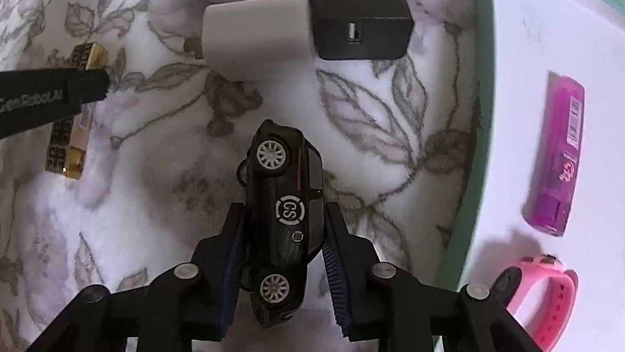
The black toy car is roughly 26 mm across.
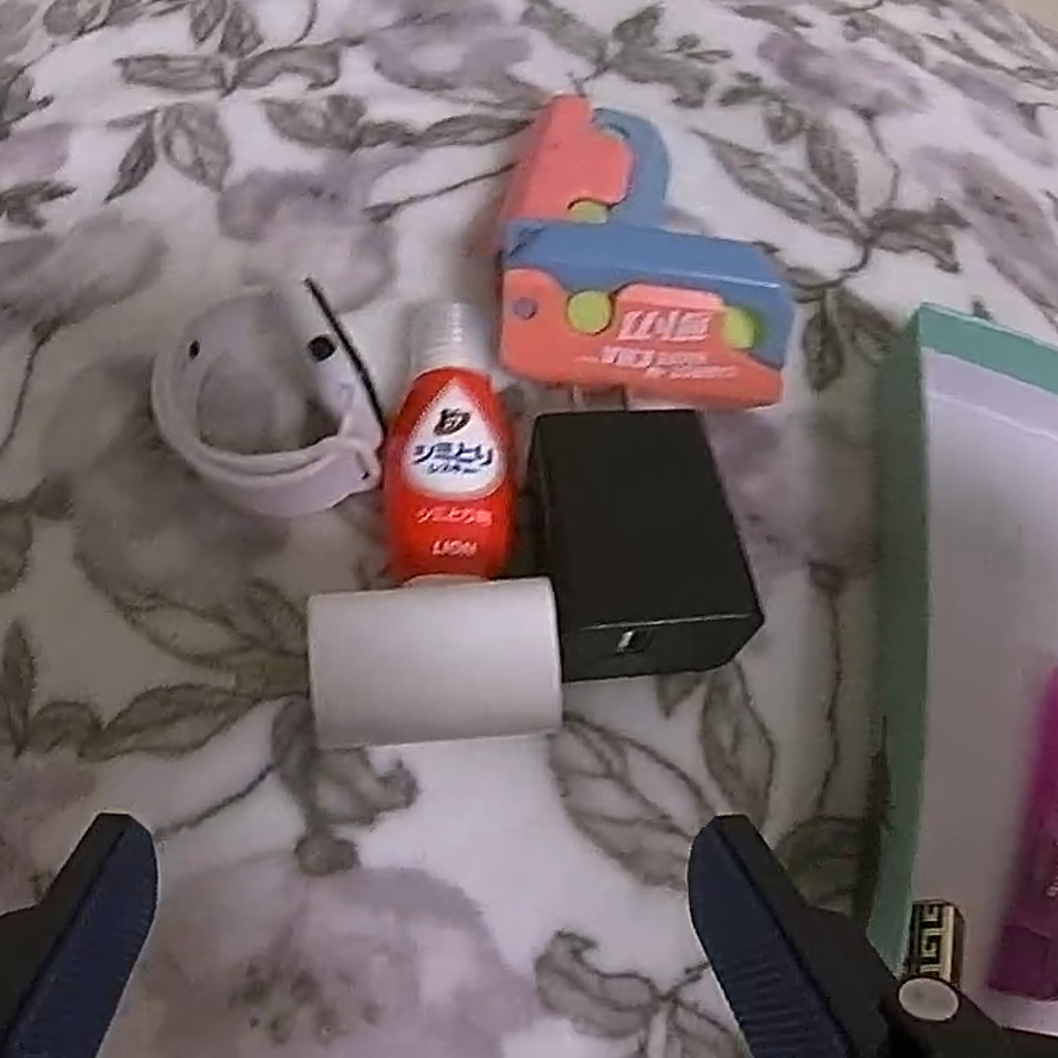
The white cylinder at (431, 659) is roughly 27 mm across.
